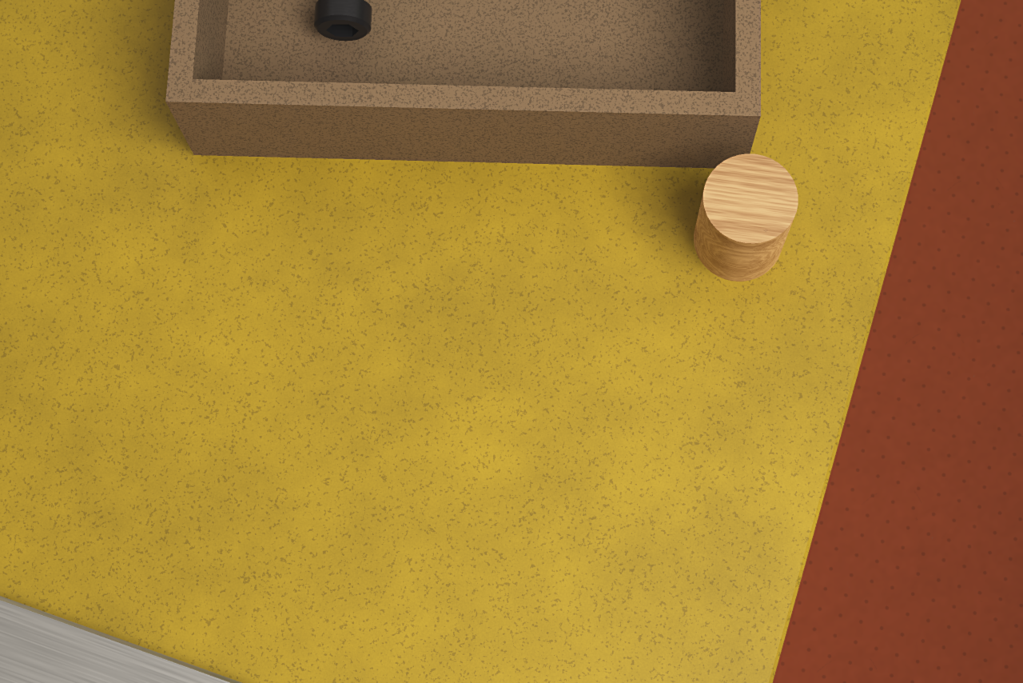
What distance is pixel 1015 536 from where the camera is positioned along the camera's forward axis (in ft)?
6.122

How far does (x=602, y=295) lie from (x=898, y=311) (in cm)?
103.1

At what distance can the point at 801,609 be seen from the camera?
185.2cm

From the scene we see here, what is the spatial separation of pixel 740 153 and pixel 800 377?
12.3 centimetres

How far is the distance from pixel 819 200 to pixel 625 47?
136 millimetres

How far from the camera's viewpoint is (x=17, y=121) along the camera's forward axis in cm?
100.0

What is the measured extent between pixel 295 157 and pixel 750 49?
25.3 centimetres

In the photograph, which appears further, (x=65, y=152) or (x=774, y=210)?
(x=65, y=152)

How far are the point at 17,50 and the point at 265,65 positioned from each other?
0.458 feet

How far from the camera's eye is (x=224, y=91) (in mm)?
921

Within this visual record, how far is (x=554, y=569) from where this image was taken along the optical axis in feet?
3.048

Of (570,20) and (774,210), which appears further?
(570,20)

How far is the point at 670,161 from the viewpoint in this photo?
97.6cm

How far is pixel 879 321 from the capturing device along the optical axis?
1.929 metres

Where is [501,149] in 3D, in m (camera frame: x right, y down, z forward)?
(-0.005, -0.102, 0.969)

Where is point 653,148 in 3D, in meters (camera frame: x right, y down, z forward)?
(0.075, -0.102, 0.959)

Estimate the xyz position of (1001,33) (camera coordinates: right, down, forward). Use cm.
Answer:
(54.2, -34.0, 201.2)

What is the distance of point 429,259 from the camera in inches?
38.35

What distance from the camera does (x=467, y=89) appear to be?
91.8cm

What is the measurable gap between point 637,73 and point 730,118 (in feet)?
0.318

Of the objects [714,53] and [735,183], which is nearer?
[735,183]
